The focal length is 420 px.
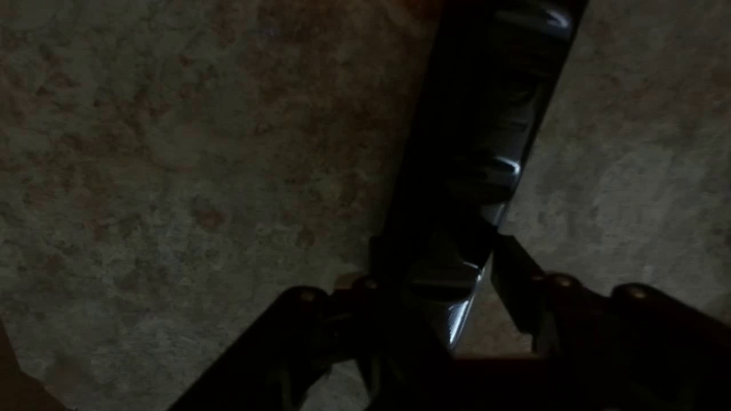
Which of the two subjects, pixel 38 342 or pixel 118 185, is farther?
pixel 38 342

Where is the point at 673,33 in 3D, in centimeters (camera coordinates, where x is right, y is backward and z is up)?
(12.0, -16.5, 6.9)

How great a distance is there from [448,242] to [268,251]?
78 mm

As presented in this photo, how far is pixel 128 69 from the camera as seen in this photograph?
0.147 meters

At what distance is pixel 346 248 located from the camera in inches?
7.35

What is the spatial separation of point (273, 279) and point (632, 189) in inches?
6.65

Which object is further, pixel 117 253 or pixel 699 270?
pixel 699 270

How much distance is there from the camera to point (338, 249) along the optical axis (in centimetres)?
18.7

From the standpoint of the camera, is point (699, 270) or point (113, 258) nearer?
point (113, 258)

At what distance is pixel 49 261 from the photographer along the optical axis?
17.2cm

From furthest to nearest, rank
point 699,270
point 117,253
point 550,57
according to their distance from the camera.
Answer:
point 699,270
point 117,253
point 550,57

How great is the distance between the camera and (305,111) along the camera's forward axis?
160 mm

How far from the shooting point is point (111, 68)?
0.478 feet

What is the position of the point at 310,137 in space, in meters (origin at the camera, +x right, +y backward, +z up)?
(-0.023, -0.164, 0.028)

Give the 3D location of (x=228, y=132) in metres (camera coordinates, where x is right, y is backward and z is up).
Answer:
(-0.053, -0.159, 0.029)

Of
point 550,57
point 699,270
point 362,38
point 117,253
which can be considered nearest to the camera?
point 550,57

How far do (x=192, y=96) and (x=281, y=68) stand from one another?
34 mm

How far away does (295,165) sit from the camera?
16.8 centimetres

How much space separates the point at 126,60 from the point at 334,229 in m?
0.099

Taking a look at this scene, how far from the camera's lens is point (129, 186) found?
0.164 m

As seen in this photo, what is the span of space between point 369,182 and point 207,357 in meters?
0.117

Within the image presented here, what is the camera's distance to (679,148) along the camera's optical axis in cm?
18.6

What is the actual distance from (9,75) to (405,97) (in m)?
0.138
